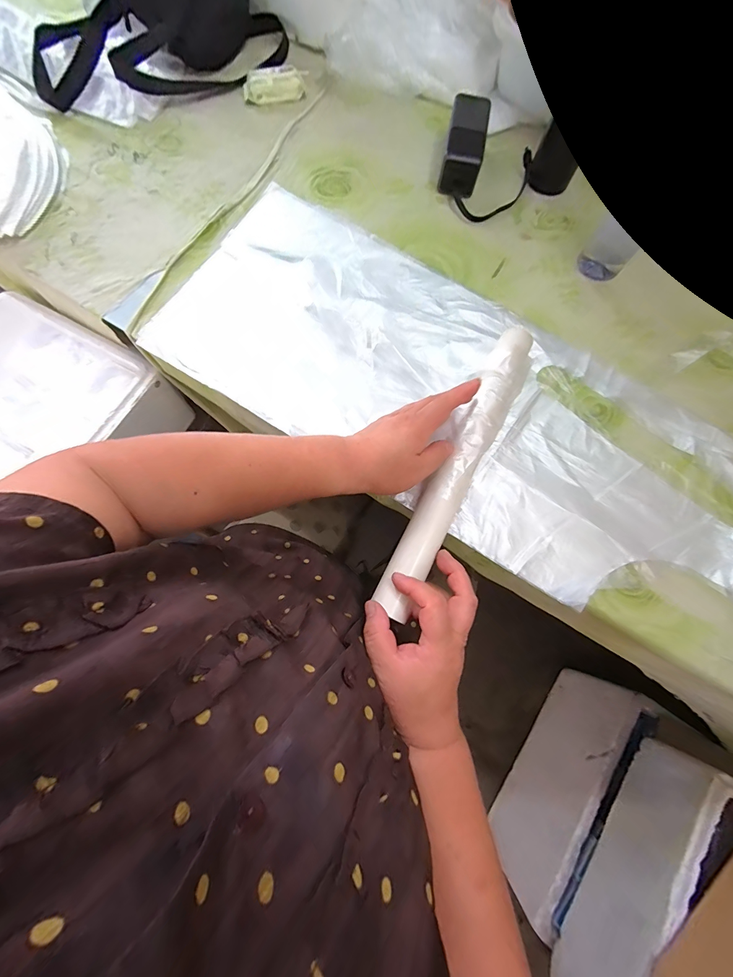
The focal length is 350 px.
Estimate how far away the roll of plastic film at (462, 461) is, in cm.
39.1
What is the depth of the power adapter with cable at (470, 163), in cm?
49.4
